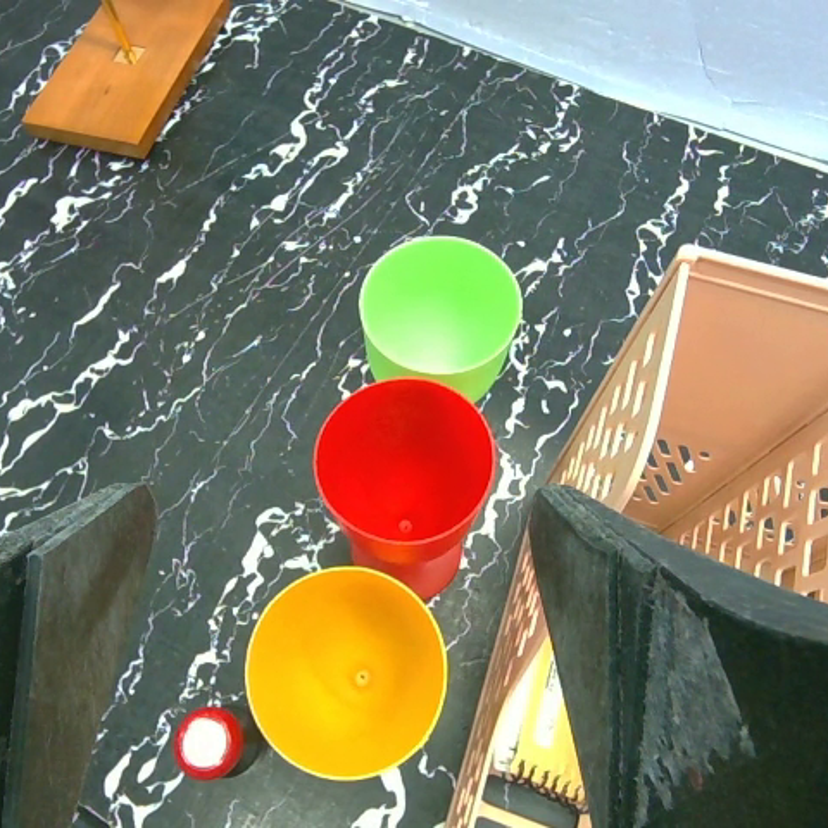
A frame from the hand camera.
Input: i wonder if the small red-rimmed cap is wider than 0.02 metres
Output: yes
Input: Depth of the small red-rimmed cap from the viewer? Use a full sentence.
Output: The small red-rimmed cap sits 0.347 metres from the camera.
